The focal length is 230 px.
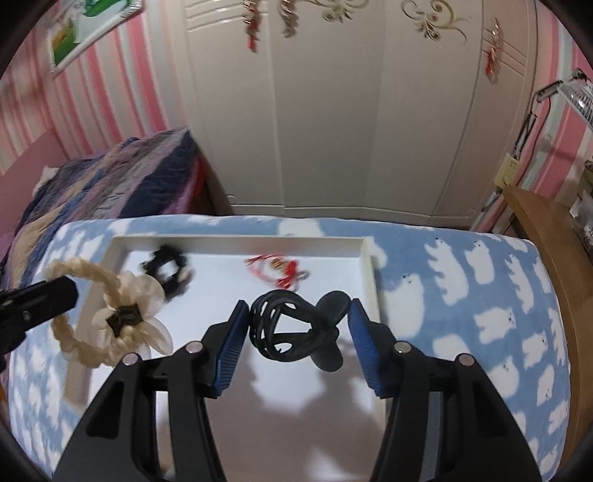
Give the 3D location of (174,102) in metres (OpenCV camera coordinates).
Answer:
(-0.854, -0.986, 1.194)

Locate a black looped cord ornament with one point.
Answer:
(293, 328)

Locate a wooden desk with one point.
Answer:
(549,237)

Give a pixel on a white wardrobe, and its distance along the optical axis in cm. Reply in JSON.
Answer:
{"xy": [334, 111], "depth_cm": 75.1}

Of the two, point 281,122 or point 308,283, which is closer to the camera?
point 308,283

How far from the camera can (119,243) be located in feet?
0.807

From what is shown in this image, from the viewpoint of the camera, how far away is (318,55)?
57.9 cm

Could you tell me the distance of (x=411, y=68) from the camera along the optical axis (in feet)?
1.818

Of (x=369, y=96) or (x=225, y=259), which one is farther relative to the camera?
(x=369, y=96)

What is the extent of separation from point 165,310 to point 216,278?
70mm

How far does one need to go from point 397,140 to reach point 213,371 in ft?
3.196

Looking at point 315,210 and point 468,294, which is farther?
point 315,210

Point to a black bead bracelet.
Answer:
(169, 273)

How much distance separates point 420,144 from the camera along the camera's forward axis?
2.588ft

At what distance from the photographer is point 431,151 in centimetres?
79.7

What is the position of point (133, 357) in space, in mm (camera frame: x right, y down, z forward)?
(-62, 43, 61)

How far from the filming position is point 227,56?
0.587 meters

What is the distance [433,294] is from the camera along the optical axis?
0.213 meters

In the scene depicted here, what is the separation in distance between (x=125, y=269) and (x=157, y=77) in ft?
5.197

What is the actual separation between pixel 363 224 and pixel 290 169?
772 millimetres

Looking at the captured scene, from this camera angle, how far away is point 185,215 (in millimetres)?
302
